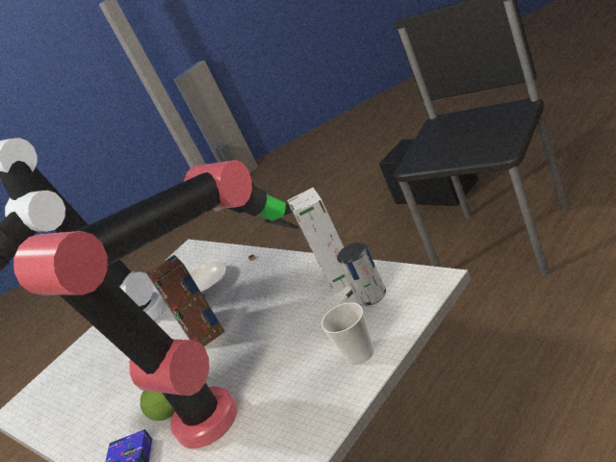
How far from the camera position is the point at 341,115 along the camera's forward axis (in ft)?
14.293

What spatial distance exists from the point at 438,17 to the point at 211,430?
166.8cm

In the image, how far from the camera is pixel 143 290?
177.9cm

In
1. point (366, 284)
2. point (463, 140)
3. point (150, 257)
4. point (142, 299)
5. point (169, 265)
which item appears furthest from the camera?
point (150, 257)

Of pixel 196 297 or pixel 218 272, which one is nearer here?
pixel 196 297

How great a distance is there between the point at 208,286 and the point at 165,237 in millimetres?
2171

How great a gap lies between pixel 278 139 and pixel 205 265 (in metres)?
2.531

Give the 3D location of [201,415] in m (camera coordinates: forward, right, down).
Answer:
(1.332, -0.199, 0.344)

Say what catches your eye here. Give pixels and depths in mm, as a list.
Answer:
- box (186, 300): 1561 mm
- can (361, 273): 1443 mm

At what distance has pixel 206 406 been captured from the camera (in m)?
1.335

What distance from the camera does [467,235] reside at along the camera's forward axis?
2772 millimetres

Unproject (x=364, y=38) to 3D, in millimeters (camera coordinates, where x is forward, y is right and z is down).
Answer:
(4241, 335, -1148)

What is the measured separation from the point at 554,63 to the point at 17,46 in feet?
9.232

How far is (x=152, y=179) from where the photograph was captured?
13.785 ft

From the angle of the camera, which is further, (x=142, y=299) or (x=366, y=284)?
(x=142, y=299)

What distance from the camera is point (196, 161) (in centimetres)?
378.3

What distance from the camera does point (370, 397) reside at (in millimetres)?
1263

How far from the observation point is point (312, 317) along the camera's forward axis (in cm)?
153.7
